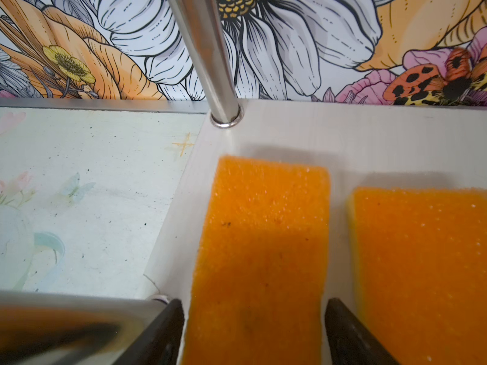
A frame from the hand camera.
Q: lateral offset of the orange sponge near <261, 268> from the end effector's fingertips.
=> 0.002 m to the right
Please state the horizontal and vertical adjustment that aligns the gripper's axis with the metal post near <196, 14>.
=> 0.034 m to the left / 0.119 m up
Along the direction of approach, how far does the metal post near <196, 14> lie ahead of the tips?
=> 0.081 m
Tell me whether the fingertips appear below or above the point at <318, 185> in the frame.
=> below
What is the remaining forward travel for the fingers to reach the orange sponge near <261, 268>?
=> 0.011 m
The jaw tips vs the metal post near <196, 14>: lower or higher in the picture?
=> lower
